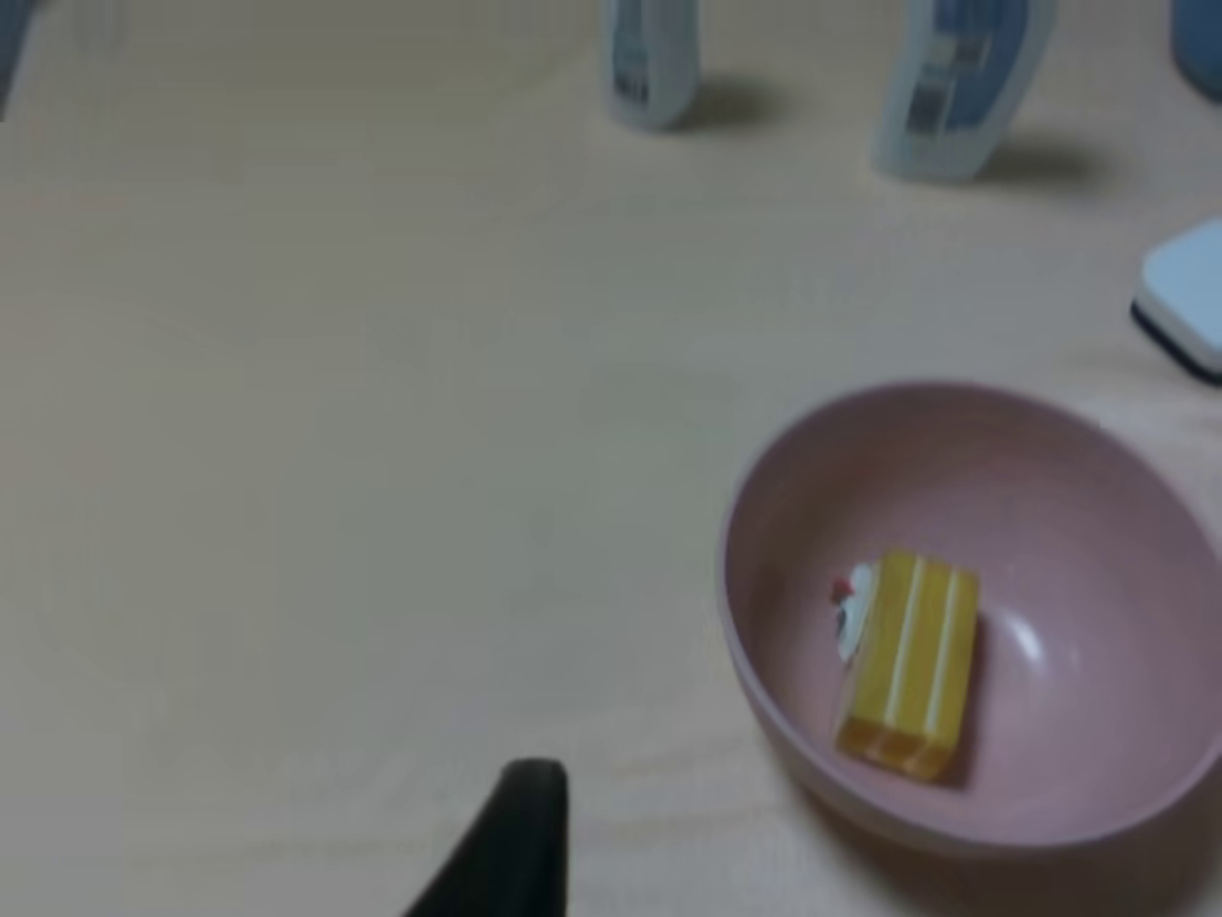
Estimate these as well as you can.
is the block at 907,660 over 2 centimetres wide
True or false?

true

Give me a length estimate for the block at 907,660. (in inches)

My estimate is 2.8 inches.

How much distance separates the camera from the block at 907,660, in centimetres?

37.3 centimetres from the camera.

